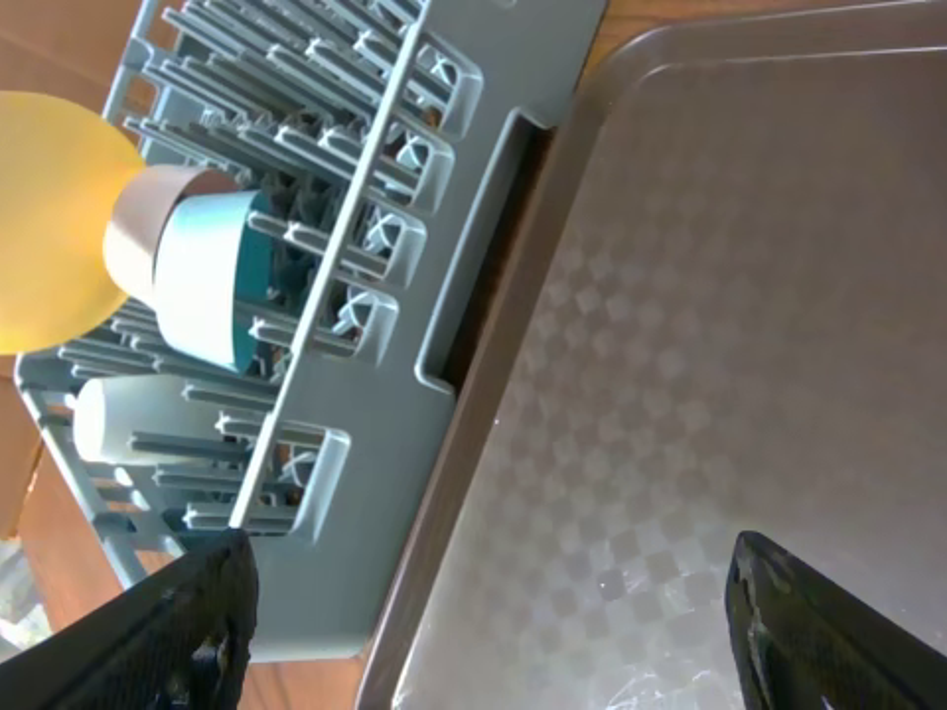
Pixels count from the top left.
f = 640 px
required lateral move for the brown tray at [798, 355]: right
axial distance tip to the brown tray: 147 mm
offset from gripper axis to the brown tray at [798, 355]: 117 mm right and 30 mm down
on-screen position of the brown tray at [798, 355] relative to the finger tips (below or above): above
